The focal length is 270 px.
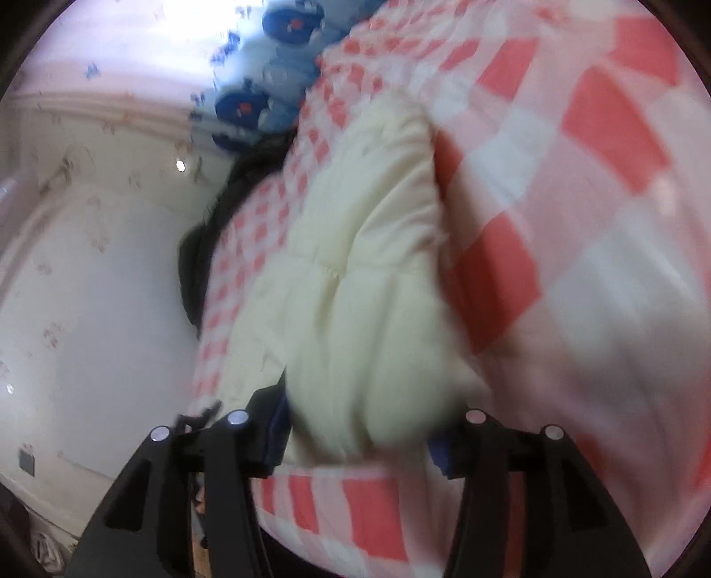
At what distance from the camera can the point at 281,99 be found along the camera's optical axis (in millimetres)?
790

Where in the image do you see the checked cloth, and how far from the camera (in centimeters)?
(555,222), 9.5 centimeters

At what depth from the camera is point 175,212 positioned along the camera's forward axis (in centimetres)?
111.8

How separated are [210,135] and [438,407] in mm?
1176

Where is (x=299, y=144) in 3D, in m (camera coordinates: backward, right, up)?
(-0.726, -0.169, 0.465)

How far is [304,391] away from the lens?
9.7 cm

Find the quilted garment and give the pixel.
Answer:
[355,266]

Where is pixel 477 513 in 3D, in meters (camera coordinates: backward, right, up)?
(-0.042, 0.028, -0.049)

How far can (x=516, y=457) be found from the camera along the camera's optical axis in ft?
0.21

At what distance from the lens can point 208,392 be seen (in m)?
0.54

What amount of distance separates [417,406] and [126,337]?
1.04m

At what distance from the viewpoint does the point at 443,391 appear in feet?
0.25

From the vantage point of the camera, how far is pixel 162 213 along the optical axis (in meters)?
1.07

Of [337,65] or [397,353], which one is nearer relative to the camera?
[397,353]

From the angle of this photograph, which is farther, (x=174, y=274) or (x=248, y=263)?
(x=174, y=274)

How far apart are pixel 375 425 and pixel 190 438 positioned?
2.52 inches

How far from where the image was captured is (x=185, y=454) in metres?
0.06
